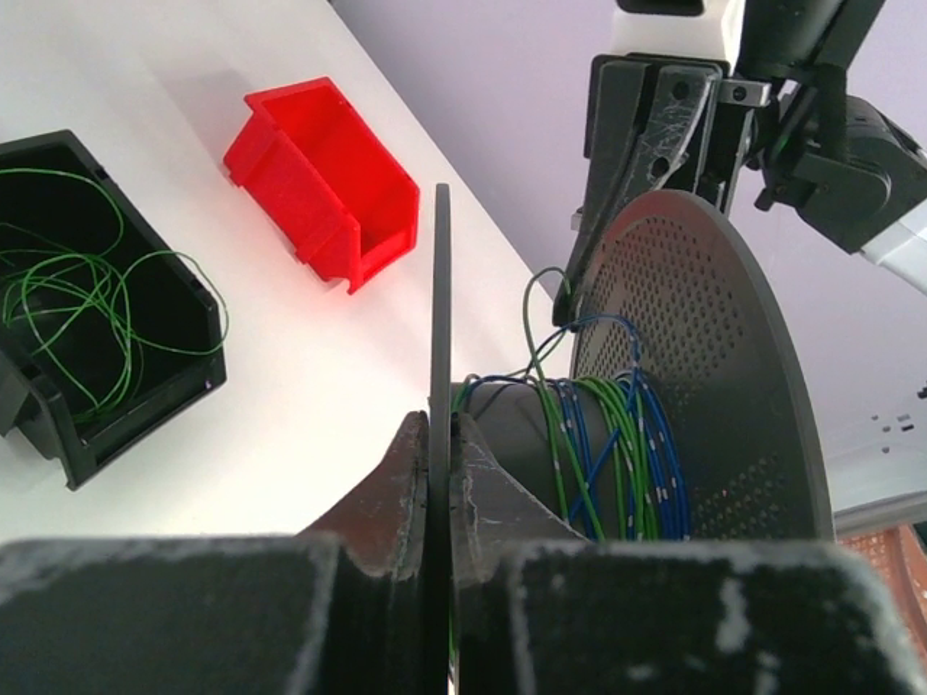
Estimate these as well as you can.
If the black perforated spool were shoved to the left across the picture, would it head toward the edge or the middle?
Answer: The middle.
Want the black perforated spool closer to the image centre? Push it from which side, right or left?
Answer: Right.
Gust hitting the red container at (x=310, y=184) on its outward-facing side: would it move left or right in the photo?
Answer: Right.
